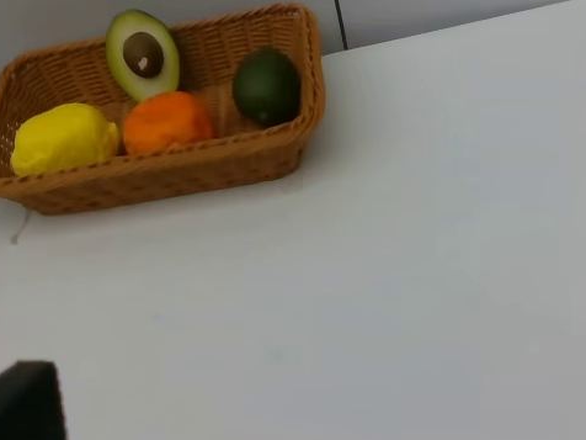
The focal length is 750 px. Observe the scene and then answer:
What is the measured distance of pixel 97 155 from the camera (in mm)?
628

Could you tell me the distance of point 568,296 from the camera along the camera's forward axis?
18.79 inches

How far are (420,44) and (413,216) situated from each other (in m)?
0.222

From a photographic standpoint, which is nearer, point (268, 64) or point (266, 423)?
point (266, 423)

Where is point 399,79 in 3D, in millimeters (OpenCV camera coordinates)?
(96, -126, 668)

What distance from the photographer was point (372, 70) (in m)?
0.685

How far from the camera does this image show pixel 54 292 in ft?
1.879

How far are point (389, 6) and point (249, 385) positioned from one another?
411 mm

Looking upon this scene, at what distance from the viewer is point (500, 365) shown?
1.492 ft

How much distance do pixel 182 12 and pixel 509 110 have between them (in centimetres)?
32.2

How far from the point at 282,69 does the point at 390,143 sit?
108 mm

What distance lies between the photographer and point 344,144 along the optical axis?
622mm

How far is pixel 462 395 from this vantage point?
44.7 cm

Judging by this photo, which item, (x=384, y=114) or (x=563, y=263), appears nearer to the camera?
(x=563, y=263)

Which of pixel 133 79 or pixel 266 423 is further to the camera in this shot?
pixel 133 79

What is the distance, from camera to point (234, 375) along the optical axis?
48.9 centimetres

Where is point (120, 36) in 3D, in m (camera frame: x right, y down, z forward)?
(-0.147, -0.157, 0.648)

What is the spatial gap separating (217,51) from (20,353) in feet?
1.039

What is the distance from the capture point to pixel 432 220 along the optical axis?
1.785 ft

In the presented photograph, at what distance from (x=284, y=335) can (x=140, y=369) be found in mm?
98

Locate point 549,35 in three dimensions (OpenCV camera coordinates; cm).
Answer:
(23.2, -16.7, 66.9)
